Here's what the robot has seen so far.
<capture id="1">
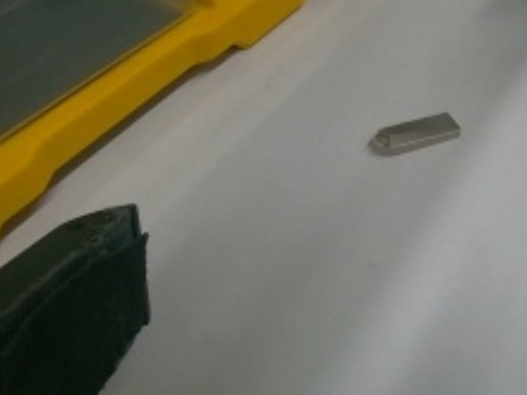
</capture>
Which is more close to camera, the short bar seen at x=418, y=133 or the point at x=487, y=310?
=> The point at x=487, y=310
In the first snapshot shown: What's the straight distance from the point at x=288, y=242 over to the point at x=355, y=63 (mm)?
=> 111 mm
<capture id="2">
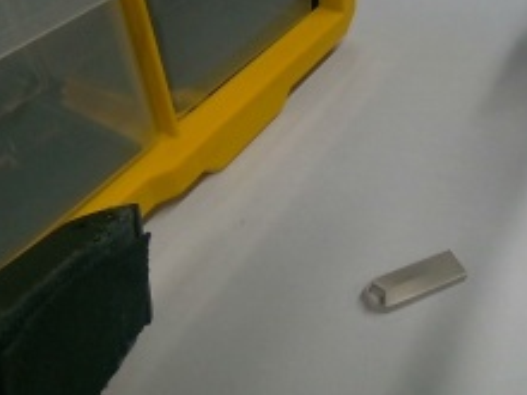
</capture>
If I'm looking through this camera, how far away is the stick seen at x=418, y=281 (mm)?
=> 186 mm
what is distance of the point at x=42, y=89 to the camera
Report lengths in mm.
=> 161 mm
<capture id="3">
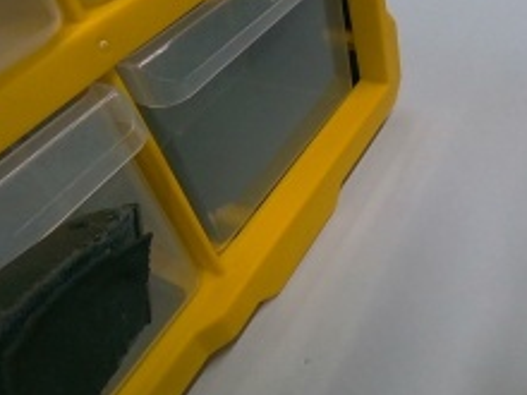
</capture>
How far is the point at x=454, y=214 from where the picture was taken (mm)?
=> 211 mm
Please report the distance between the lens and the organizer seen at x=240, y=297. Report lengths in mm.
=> 184 mm
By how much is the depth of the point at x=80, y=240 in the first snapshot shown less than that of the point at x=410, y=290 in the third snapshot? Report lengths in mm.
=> 113 mm
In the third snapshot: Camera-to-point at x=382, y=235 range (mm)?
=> 214 mm
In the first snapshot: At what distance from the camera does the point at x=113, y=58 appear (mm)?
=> 212 mm
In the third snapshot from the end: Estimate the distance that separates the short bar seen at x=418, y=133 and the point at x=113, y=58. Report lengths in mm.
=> 126 mm
